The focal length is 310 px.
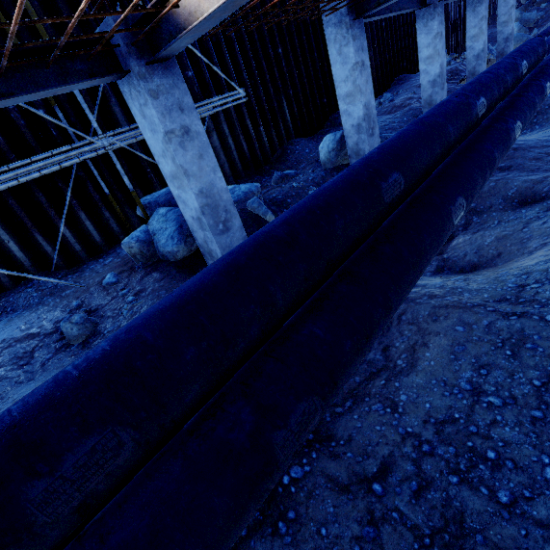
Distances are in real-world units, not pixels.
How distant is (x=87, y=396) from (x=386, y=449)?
2246 millimetres

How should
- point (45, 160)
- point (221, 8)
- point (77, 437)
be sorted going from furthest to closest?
point (45, 160) > point (221, 8) > point (77, 437)

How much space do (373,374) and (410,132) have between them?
2.89m

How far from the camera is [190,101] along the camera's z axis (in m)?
4.31

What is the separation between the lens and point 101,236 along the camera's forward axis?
7.79 m

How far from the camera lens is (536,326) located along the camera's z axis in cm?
304

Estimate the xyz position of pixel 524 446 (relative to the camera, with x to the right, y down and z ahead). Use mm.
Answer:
(1871, 1288, 2246)

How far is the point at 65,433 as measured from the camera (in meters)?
1.39

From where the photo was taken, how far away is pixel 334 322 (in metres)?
2.36

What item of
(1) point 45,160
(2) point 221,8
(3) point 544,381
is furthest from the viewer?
(1) point 45,160

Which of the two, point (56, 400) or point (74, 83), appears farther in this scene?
point (74, 83)

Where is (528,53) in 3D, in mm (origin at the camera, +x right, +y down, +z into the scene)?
(5718, -4985, 7064)

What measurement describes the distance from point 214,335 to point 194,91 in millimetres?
9313

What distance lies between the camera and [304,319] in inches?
95.3

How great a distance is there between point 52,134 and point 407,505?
28.9 ft

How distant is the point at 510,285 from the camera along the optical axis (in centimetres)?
393

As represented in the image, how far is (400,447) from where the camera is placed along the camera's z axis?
2467 millimetres

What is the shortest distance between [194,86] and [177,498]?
10020 mm

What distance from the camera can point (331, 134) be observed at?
925 cm

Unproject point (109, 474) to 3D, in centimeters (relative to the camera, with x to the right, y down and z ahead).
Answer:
(-81, 97, 148)

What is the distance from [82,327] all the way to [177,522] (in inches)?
170

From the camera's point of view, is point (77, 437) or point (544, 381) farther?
point (544, 381)
